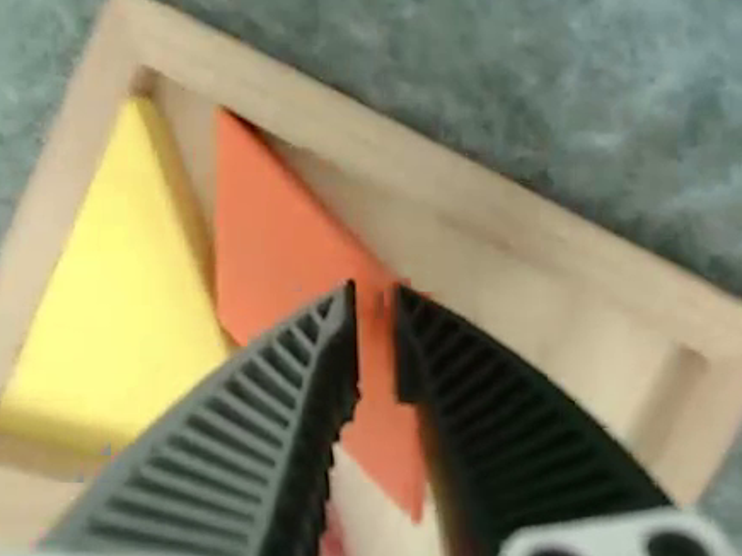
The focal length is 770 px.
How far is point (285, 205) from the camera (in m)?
0.118
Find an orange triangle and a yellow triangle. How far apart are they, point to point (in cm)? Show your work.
Orange triangle: at (285, 253), depth ≈ 11.9 cm
Yellow triangle: at (125, 333), depth ≈ 12.3 cm
Offset in the image plane ≈ 2.9 cm
Depth offset = 12.3 - 11.9 = 0.4 cm
Distance = sqrt(offset in the image plane^2 + depth offset^2) = sqrt(2.9^2 + 0.4^2) = 2.9 cm
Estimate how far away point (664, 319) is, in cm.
11.4
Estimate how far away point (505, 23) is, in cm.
12.0
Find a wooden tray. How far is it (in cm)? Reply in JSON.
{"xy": [660, 353], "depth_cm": 11.9}
